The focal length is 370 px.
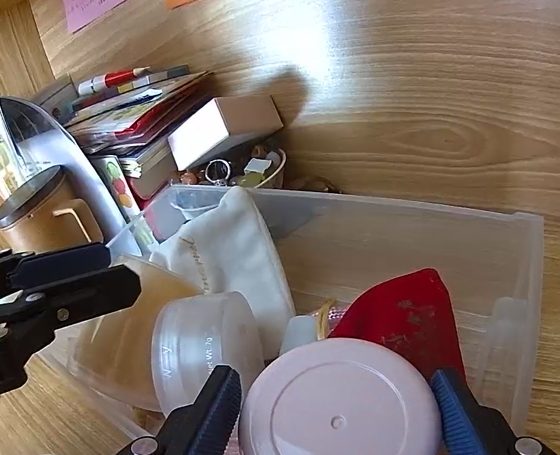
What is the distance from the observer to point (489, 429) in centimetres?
6.8

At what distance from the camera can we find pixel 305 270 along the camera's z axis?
0.259m

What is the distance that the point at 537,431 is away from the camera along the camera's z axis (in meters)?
0.130

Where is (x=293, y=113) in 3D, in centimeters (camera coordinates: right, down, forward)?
(1.0, -10.3, 32.4)

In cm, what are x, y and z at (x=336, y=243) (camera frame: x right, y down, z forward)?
(3.5, 1.0, 22.7)

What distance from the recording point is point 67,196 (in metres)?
0.321

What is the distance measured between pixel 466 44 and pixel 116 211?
325 millimetres

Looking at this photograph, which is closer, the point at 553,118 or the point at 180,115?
the point at 553,118

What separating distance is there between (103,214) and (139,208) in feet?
0.159

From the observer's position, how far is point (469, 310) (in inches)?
7.85

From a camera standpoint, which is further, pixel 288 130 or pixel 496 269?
pixel 288 130

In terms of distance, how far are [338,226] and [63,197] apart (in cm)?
26.5

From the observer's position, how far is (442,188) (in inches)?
11.44

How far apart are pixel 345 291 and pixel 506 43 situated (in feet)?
0.695

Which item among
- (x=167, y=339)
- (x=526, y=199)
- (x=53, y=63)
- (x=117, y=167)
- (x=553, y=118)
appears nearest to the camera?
(x=167, y=339)

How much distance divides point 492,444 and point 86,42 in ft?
1.723

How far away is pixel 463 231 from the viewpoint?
0.172 metres

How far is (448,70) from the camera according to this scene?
234 mm

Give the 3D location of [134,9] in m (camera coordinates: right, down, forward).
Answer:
(-0.162, -0.237, 0.326)

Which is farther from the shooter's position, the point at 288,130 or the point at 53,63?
the point at 53,63

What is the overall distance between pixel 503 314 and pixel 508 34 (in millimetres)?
190

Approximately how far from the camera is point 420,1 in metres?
0.214

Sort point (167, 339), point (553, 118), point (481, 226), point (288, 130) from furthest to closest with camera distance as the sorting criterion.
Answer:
1. point (288, 130)
2. point (553, 118)
3. point (481, 226)
4. point (167, 339)
